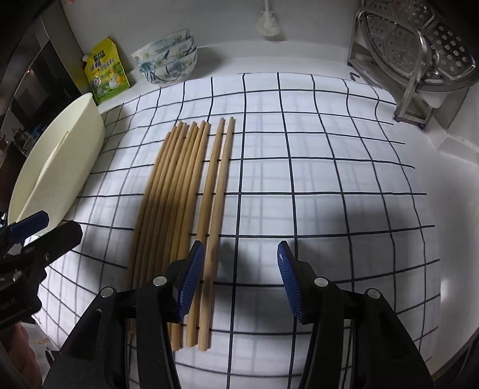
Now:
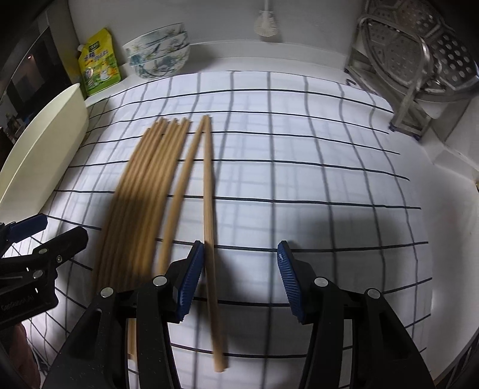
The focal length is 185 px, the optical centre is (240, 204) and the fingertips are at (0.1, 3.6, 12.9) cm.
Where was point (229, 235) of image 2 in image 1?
[256, 226]
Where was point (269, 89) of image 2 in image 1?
[279, 89]
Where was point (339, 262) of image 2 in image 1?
[353, 245]
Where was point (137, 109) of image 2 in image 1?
[154, 115]
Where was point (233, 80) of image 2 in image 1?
[245, 83]
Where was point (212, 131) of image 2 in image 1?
[232, 132]
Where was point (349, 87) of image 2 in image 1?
[353, 82]
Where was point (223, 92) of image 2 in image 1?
[237, 94]
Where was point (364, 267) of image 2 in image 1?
[376, 249]
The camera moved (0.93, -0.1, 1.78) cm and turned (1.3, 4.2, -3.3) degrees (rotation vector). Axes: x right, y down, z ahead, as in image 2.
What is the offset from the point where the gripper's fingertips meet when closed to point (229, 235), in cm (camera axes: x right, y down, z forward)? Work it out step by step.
Same point in image 1: (256, 226)
Lens distortion: small
Without the rotation = (256, 226) rotated by (-1.3, -4.2, 3.3) degrees = (241, 231)
Shift in x = 241 - 229 = 12 px
Pixels from centre = 241 - 240 = 1 px
Depth = (focal length * move right - pixels from centre * move ahead) / shift = (185 * 0.93 - 1 * 1.78) / 12 = (172.05 - 1.78) / 12 = 170.27 / 12 = 14.2 cm
Right of the camera = (x - centre x) * depth / focal length = (229 - 240) * 14.2 / 185 = -0.8 cm
Down from the camera = (y - centre y) * depth / focal length = (235 - 204) * 14.2 / 185 = 2.4 cm
From the fingertips = (right, down, depth) - fingertips = (-0.8, 2.4, 14.2) - (0.1, 3.6, 12.9) = (-0.9, -1.2, 1.3) cm
Would closing now pinch that exact spot? no
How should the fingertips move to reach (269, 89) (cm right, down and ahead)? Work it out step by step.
Same point in image 1: (279, 89)
Lens distortion: too large to triangulate
Depth ≈ 19.9 cm
Right of the camera ≈ 3.6 cm
Down from the camera ≈ -14.6 cm
From the fingertips = (right, down, depth) - fingertips = (3.6, -14.6, 19.9) - (0.1, 3.6, 12.9) = (3.5, -18.2, 7.0) cm
Would closing now pinch that exact spot? no
